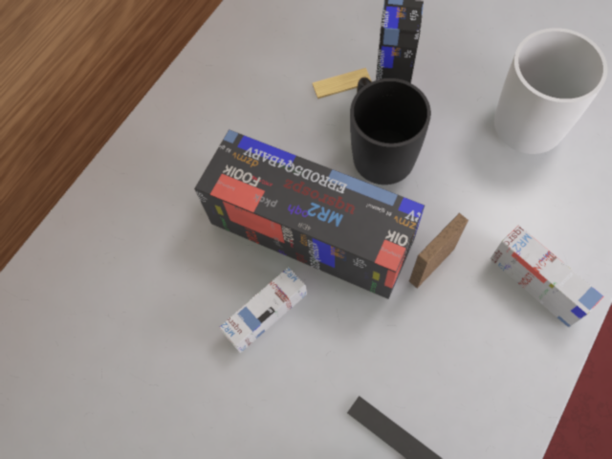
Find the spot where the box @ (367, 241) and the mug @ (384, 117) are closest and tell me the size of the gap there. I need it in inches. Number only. 1.7
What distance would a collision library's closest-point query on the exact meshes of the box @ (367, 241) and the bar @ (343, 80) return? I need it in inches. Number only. 5.1
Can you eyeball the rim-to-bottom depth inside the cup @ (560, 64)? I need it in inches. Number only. 4.2
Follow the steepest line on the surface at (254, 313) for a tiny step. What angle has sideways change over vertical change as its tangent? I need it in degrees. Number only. 90
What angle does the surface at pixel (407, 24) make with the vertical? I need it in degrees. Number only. 90
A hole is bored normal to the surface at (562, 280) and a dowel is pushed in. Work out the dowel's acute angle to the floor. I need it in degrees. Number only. 90
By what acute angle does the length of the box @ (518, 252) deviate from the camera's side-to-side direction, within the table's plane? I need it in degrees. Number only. 47
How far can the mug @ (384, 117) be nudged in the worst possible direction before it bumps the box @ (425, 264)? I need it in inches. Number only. 3.4
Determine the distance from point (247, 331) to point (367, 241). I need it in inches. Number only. 6.1
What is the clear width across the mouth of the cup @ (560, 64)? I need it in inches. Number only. 3.4
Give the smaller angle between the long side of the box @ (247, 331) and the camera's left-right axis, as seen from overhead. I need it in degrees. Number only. 42
